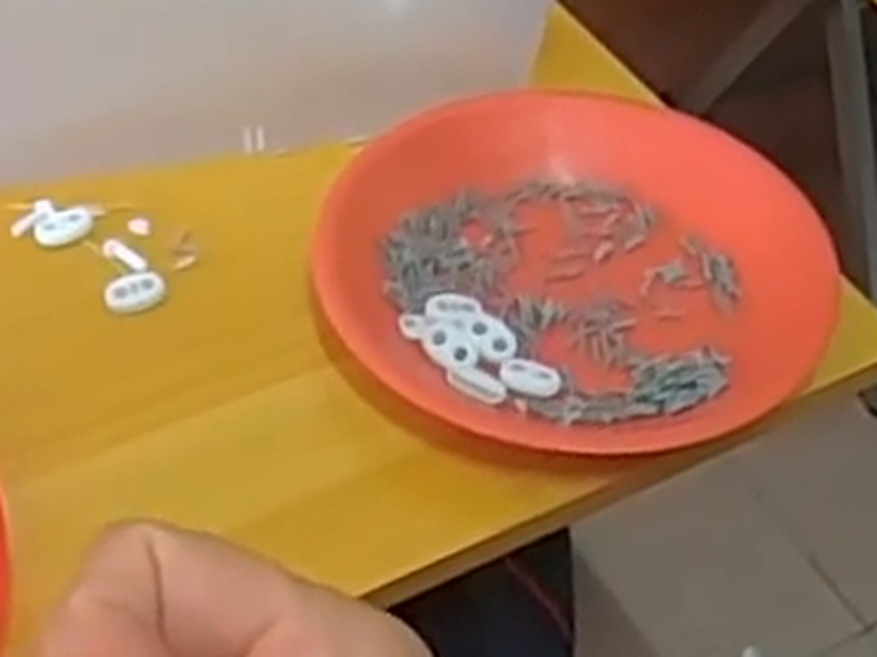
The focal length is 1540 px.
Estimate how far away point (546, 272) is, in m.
0.589
